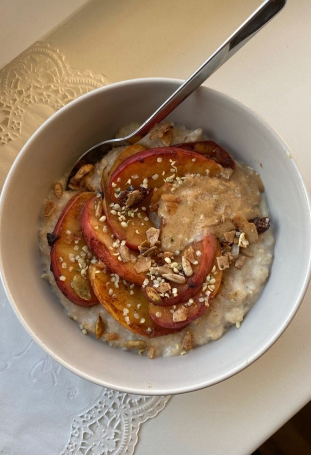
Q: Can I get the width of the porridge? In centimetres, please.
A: 12.6 cm.
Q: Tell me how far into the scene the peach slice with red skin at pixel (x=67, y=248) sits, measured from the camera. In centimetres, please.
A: 35.1 cm.
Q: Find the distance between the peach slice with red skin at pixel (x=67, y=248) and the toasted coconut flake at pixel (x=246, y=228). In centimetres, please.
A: 9.9 cm.
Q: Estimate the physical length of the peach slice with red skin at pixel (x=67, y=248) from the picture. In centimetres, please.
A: 5.8 cm.
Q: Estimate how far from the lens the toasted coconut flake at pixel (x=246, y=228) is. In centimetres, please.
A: 34.5 cm.
